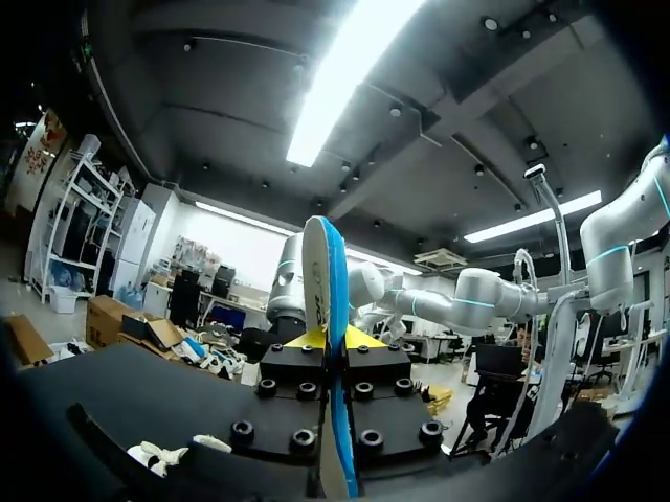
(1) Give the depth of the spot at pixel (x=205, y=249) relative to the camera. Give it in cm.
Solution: 428
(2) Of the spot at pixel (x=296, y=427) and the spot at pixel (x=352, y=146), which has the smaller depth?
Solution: spot at pixel (x=296, y=427)
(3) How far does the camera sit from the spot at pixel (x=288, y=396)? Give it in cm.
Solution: 6
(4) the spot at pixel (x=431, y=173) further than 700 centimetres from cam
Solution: nope
